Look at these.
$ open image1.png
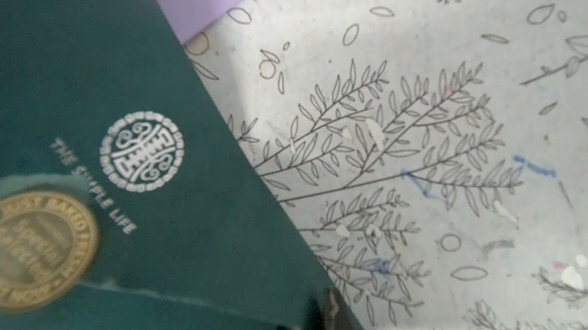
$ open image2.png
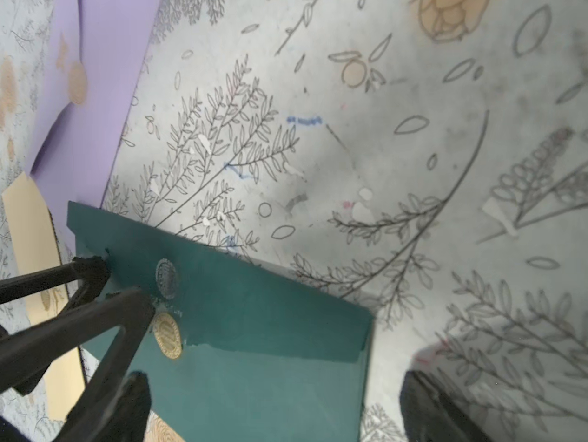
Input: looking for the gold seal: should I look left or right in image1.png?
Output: left
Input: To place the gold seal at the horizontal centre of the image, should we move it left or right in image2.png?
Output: right
